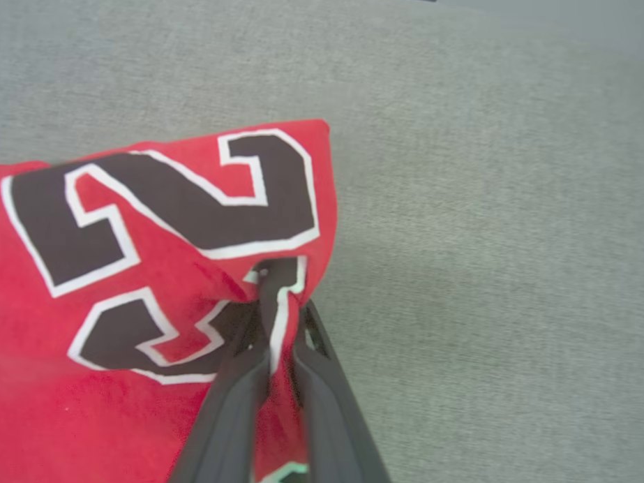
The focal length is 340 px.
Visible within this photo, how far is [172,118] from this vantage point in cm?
17.8

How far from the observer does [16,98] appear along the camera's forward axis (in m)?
0.169

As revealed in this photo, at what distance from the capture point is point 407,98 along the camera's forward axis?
20.3cm

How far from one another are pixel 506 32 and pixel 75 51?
0.266 metres

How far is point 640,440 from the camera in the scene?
0.175m

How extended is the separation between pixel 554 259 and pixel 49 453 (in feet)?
0.818

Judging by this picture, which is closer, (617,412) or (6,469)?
(6,469)

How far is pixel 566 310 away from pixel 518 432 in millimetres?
64

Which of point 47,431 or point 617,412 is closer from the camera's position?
point 47,431

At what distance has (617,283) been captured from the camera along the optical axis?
7.54 inches

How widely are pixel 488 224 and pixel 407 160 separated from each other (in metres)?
0.053

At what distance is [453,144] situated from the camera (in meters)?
0.198

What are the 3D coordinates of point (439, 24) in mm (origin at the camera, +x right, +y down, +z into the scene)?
(74, -136, 223)

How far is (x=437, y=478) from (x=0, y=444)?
7.52 inches

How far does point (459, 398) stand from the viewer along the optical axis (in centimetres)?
16.6

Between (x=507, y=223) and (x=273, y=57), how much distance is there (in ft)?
0.519

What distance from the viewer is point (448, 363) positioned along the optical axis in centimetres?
16.9

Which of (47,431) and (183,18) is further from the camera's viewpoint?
(183,18)

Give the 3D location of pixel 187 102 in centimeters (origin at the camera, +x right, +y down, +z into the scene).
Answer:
(-7.4, -7.7, 18.2)

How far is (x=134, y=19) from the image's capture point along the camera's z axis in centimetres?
19.5

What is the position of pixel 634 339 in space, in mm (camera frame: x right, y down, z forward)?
(156, 49, 185)
